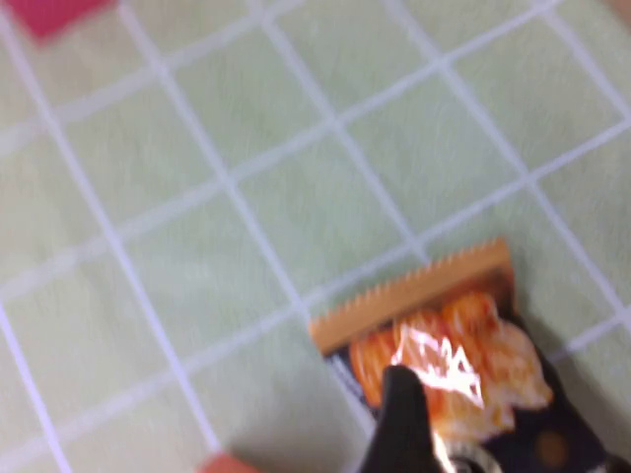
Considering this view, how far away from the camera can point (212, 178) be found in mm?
193

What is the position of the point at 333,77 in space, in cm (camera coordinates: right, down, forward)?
(0.7, -5.8, 20.1)

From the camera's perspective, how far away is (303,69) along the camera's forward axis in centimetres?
20.2

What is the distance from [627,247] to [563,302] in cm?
2.6

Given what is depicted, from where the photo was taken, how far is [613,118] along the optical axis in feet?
0.633

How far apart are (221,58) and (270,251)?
71mm

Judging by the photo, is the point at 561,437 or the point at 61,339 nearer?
the point at 561,437

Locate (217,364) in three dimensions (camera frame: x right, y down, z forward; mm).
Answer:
(-28, 34, 176)

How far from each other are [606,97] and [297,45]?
0.337ft

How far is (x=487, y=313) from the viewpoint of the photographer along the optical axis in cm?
16.4

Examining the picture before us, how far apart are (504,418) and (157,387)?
9.7 cm

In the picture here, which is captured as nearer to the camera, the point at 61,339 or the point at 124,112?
the point at 61,339

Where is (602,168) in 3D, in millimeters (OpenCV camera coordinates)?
(90, -25, 188)

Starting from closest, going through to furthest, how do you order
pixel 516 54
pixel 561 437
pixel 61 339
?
pixel 561 437 < pixel 61 339 < pixel 516 54

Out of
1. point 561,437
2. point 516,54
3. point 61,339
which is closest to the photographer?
point 561,437

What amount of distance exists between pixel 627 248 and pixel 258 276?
0.365 ft

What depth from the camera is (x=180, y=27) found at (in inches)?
8.24

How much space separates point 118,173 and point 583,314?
14.9 cm

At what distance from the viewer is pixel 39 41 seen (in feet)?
0.691

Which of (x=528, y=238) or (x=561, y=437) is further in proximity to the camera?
(x=528, y=238)

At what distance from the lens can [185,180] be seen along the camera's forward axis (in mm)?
193

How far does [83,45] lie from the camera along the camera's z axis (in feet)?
0.687

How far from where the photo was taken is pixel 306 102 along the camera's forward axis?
199 millimetres
